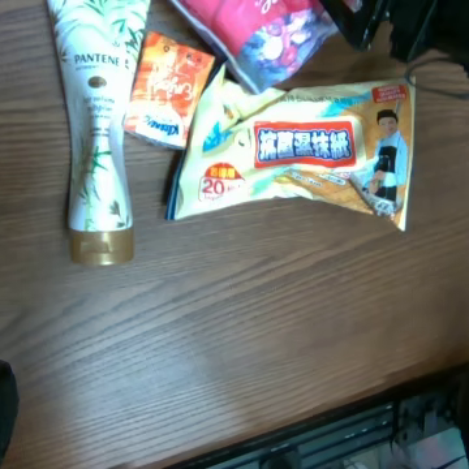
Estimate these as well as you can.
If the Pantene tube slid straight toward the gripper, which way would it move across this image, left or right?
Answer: right
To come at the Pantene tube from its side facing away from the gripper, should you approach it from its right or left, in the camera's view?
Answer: left
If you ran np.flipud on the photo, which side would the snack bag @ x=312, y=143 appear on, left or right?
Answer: right
